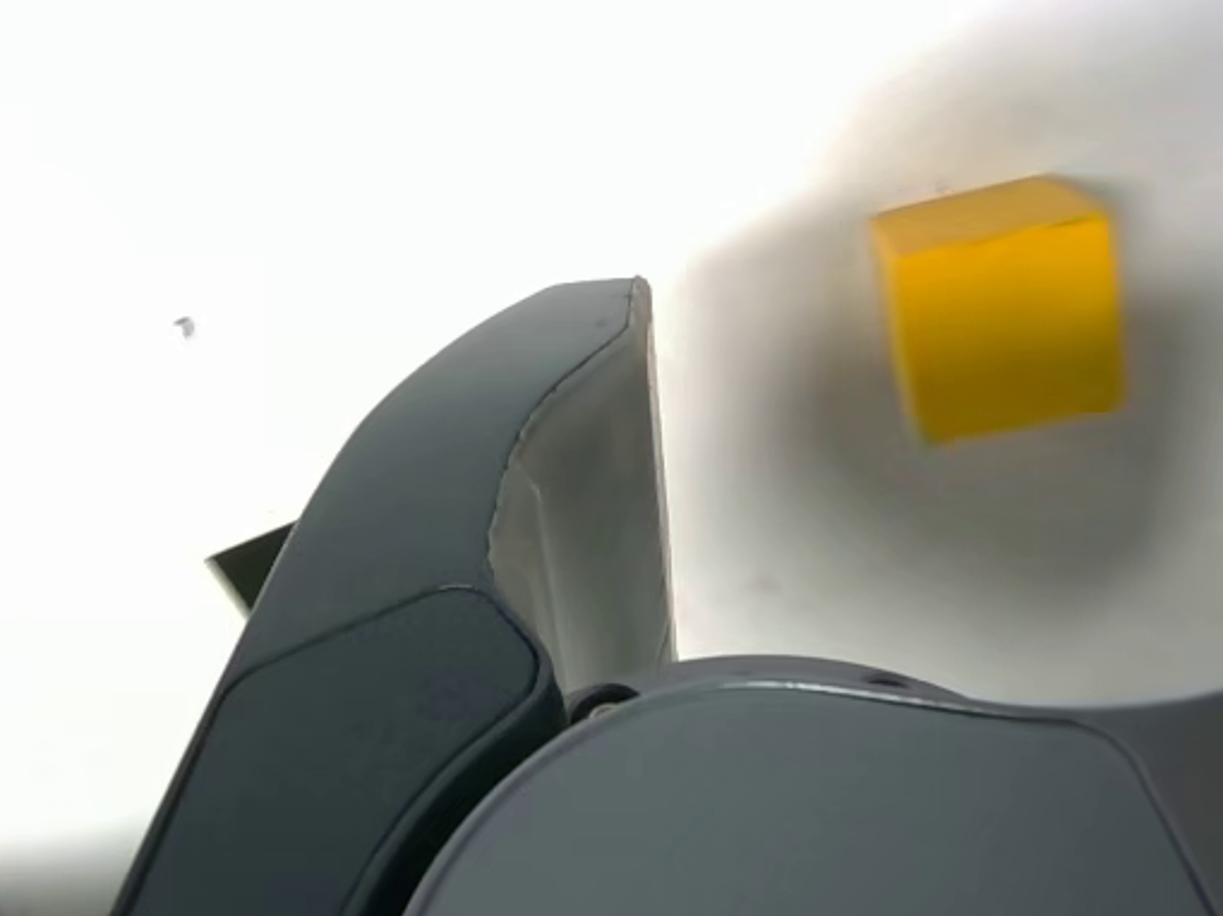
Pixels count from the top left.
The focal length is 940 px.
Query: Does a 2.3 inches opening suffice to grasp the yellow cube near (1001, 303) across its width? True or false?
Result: True.
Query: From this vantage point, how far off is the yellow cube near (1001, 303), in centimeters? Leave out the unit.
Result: 17.9
